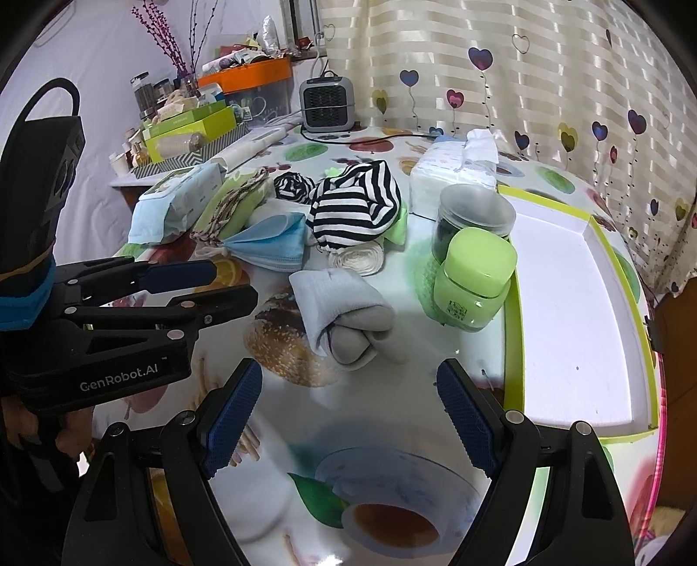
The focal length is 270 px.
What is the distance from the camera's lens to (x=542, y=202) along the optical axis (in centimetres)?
25.7

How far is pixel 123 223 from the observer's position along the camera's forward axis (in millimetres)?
839

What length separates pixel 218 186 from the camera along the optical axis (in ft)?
1.195

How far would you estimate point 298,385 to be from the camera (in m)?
0.174

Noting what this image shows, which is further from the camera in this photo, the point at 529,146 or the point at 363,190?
the point at 529,146

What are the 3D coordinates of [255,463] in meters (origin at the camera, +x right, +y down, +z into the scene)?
(-0.058, 0.109, 0.138)

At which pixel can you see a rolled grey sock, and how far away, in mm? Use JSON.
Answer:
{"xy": [345, 318], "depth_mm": 157}

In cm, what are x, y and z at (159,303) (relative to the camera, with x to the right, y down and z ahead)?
(-19.9, 1.2, 23.4)

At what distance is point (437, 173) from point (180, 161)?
61.3 cm

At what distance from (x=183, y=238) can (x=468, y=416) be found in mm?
365

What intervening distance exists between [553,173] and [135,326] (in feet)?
2.079

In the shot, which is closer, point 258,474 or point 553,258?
point 258,474

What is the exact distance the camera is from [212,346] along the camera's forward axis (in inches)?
7.77

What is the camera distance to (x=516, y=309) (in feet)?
0.537

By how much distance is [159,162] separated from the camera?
52.8 centimetres

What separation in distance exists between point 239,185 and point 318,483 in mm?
298

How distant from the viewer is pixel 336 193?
0.638ft

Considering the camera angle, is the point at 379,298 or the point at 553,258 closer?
the point at 379,298
